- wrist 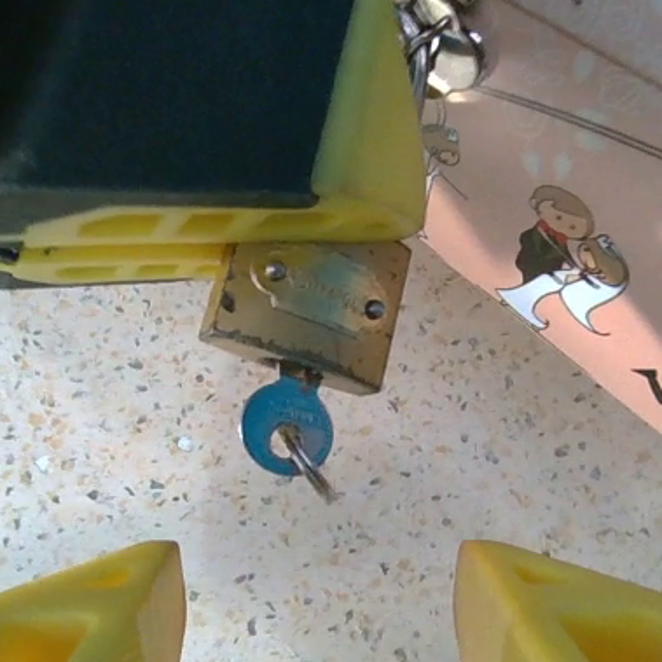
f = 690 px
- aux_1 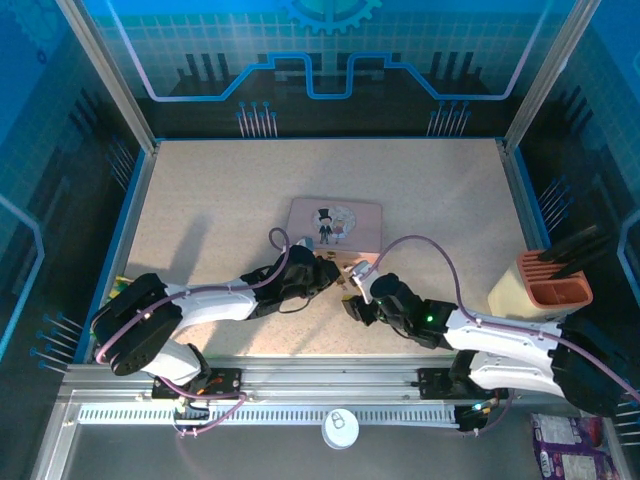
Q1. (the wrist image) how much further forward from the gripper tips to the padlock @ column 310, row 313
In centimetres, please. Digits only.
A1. 2.5

